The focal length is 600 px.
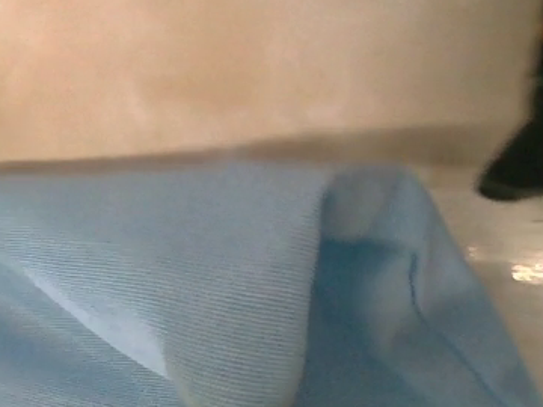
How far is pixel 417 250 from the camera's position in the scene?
0.125 metres

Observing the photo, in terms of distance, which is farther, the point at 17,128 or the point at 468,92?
the point at 17,128

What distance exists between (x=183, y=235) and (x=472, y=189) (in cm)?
6.2

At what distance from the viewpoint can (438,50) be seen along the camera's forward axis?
0.128 m

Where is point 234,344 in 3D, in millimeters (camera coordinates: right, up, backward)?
(-6, -21, -87)

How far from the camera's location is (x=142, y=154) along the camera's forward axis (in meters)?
0.143

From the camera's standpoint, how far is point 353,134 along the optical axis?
13.2 centimetres

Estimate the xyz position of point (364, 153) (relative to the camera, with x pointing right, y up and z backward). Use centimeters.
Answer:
(2.0, 1.1, -13.2)

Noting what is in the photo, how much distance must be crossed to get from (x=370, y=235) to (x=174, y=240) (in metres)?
0.041

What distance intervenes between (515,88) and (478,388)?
6.2 centimetres

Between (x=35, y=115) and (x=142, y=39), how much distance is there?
0.112ft

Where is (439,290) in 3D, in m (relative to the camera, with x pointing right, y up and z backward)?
(0.035, -0.018, -0.125)

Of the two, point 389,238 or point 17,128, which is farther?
point 17,128

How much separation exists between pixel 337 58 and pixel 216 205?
0.043m

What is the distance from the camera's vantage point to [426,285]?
125 mm

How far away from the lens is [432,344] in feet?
0.412

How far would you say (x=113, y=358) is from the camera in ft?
0.454

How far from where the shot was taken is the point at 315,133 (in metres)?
0.134

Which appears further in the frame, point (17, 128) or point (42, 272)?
point (17, 128)

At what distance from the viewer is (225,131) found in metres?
0.138
